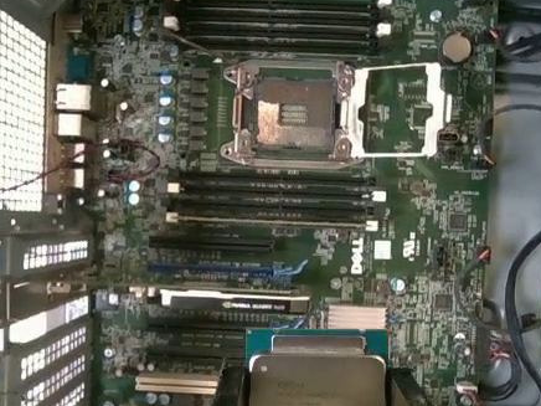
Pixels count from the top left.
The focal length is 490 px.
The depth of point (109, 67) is 36.5 centimeters.
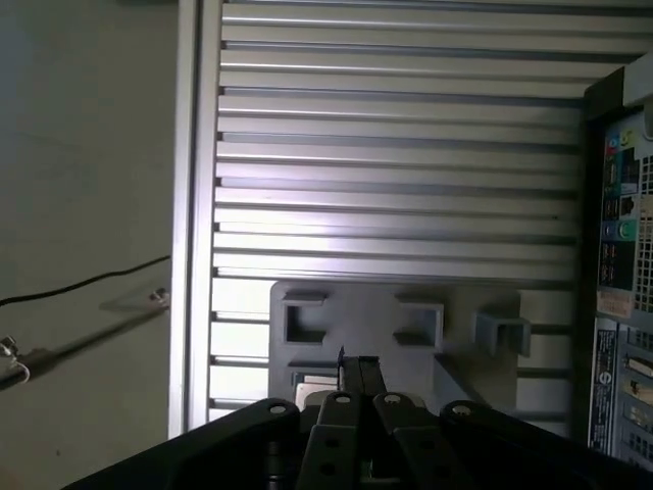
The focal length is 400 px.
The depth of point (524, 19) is 34.2 centimeters.
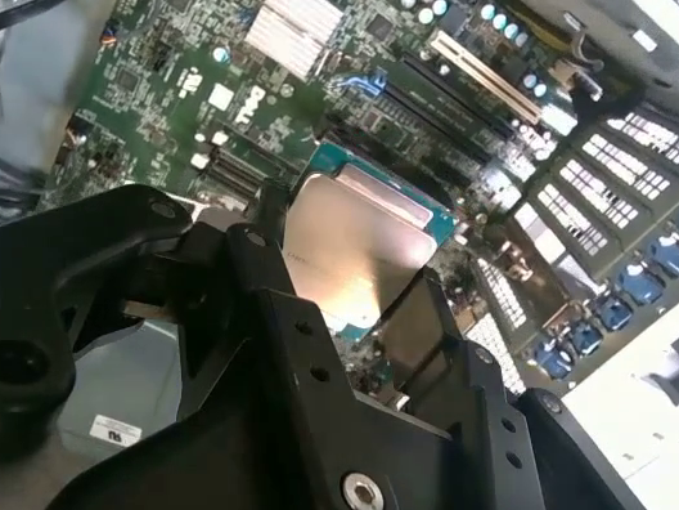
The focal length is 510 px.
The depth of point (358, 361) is 44.0 centimeters.
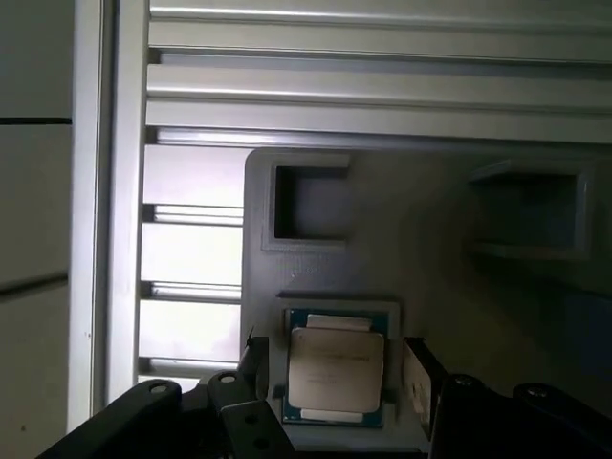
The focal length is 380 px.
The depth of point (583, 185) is 14.2 centimeters.
